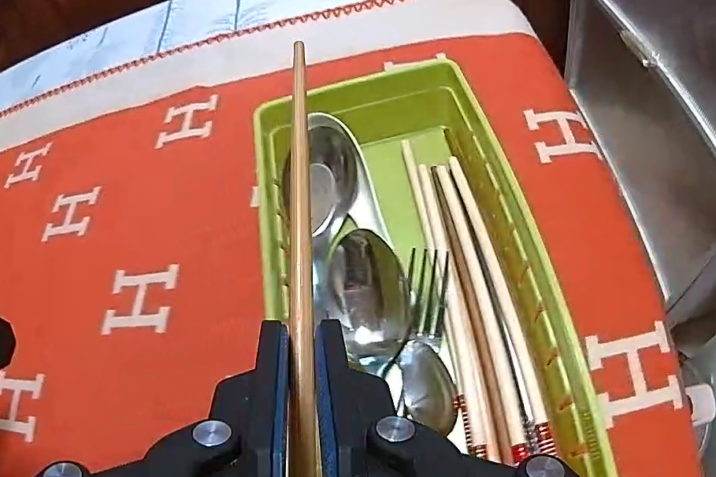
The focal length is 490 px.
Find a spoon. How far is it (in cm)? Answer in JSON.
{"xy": [369, 296], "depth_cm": 21.2}
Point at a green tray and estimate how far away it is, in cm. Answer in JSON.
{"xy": [425, 104], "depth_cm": 27.3}
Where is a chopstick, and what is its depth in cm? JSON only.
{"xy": [303, 449], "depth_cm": 9.7}
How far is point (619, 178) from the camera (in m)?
0.795
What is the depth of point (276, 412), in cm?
8.7
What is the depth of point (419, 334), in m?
0.212
